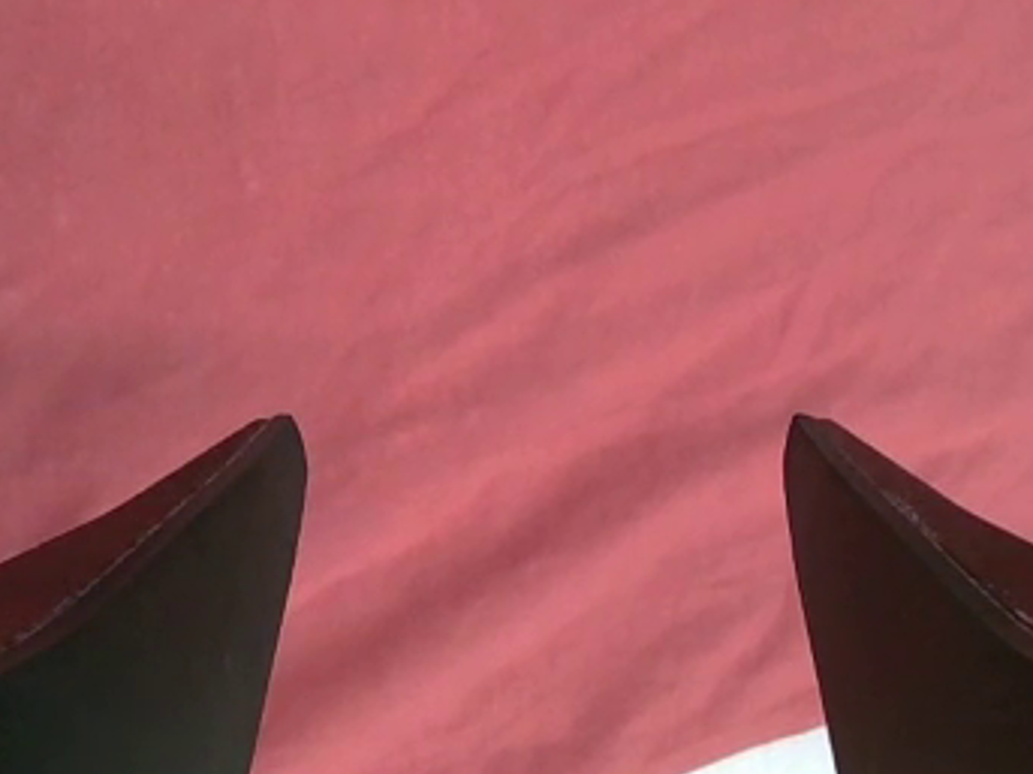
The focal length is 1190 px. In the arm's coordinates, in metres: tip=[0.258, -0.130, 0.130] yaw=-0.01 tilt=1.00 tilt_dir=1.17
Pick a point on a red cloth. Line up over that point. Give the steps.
Red cloth: pixel (534, 31)
Spot straight below the gripper: (260, 391)
Offset right in the image: about 0.066 m
Offset up in the image: about 0.084 m
Image right, in the arm's axes = (cos(yaw), sin(yaw)) = (cos(-0.01), sin(-0.01)) = (1.000, -0.010)
Image up, in the arm's axes = (-sin(yaw), cos(yaw)) = (0.010, 1.000)
Move = offset right * image right + offset up * image up = 0.066 * (1.000, -0.010) + 0.084 * (0.010, 1.000) = (0.067, 0.083) m
Goal = tip + move = (0.258, -0.130) + (0.067, 0.083) = (0.325, -0.047) m
Distance to move = sqrt(0.067^2 + 0.083^2) = 0.107 m
Lined up before the move (within 0.02 m)? 0.107 >= 0.02, so no
